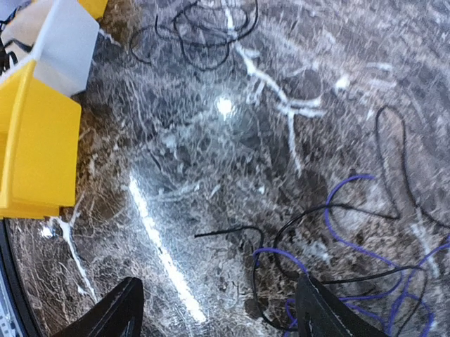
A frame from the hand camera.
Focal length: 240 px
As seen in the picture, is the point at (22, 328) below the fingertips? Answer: Yes
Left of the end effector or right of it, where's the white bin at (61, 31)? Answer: Left
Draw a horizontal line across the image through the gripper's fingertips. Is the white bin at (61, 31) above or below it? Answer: Above
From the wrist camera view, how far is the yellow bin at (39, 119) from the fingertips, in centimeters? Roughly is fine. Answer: 18 centimeters
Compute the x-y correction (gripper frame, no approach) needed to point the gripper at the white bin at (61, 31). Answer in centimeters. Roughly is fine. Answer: Left: 15 centimeters, up: 13 centimeters
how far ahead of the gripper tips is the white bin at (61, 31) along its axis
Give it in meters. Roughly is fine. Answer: 0.15 meters
